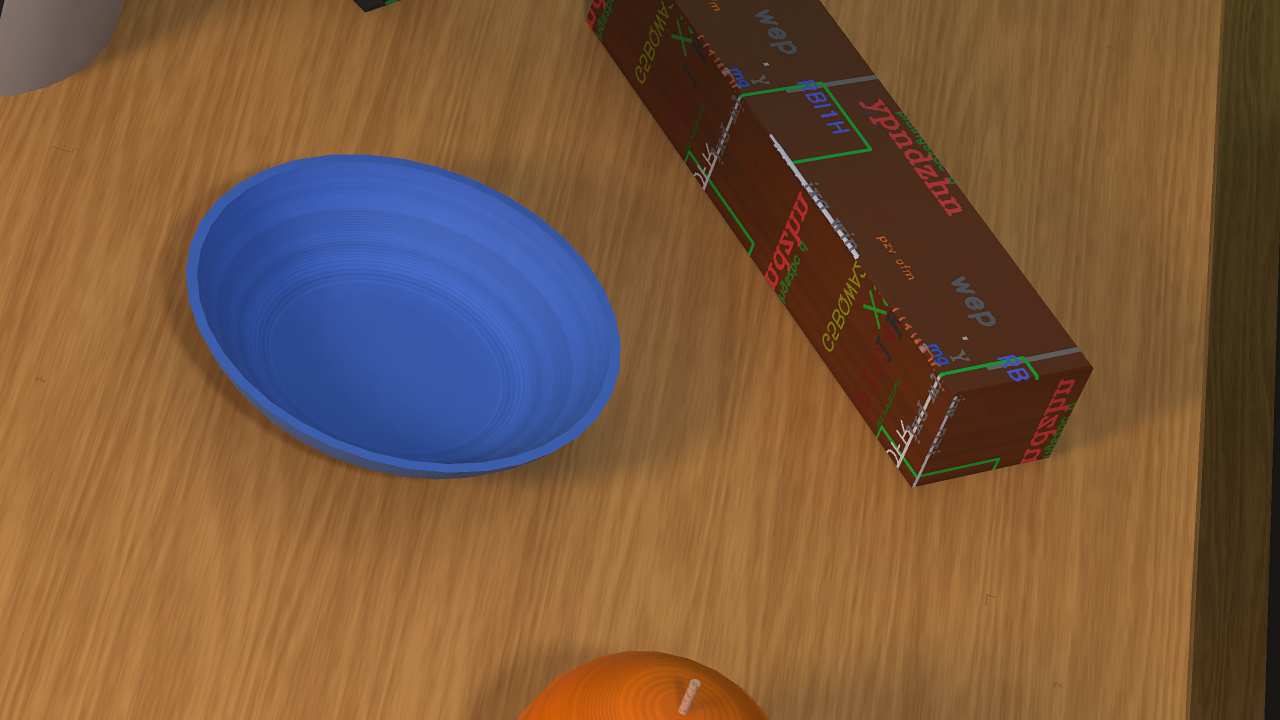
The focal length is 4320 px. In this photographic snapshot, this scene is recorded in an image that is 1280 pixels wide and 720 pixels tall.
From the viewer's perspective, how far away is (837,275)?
3.949ft

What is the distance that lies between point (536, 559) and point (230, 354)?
0.097 m

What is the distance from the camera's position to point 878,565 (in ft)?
3.825

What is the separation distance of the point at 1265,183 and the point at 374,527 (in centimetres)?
142.9

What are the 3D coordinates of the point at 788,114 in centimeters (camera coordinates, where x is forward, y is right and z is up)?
(123.0, 4.2, 7.0)

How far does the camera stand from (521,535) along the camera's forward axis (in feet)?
3.727

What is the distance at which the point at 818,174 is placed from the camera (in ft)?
3.987

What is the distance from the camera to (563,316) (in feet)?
3.858

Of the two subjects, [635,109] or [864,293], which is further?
[635,109]

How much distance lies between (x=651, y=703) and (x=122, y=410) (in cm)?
19.0

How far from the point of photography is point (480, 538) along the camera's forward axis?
3.711 feet

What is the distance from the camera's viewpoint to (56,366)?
1.132 metres

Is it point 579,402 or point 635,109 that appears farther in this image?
point 635,109

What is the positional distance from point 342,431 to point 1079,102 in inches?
12.11

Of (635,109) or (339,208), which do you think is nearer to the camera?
(339,208)

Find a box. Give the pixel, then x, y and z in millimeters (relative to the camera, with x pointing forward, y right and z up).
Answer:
[854,228], at (1203, 60, 37)

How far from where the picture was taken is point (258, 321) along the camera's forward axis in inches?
45.54

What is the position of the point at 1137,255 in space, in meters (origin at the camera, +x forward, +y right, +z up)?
(1.291, 0.149, 0.031)
